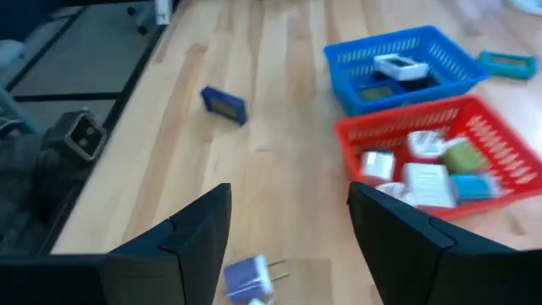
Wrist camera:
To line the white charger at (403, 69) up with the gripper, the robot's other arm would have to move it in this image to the left.
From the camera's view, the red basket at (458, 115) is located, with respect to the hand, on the right.
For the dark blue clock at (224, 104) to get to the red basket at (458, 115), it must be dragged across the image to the right.
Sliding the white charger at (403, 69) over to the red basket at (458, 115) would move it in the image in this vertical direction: down.
